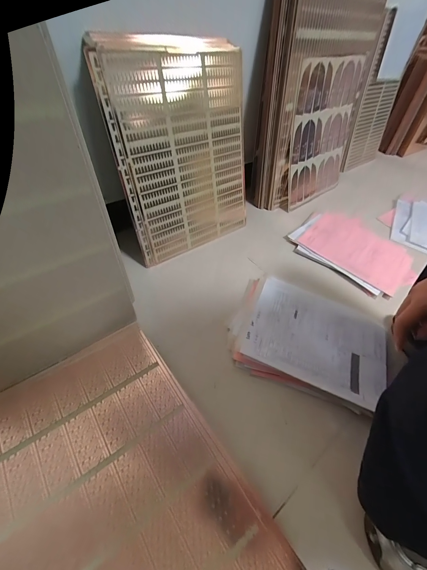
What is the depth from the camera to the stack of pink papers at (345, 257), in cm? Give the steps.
Edge pixels: (305, 222), (412, 284)
True size across the line of sight ≈ 39.9 cm
Size in the image = √((412 − 305)² + (284 − 222)²) = 124 px
Focal length ≈ 260 px
Distance from the camera = focal length × true size ÷ size in the image = 260 × 39.9 ÷ 124 = 83.7 cm
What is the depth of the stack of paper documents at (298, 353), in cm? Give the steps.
Edge pixels: (233, 317), (387, 379)
True size across the line of sight ≈ 37.1 cm
Size in the image = √((387 − 233)² + (379 − 317)²) = 166 px
Distance from the camera = focal length × true size ÷ size in the image = 260 × 37.1 ÷ 166 = 58.1 cm
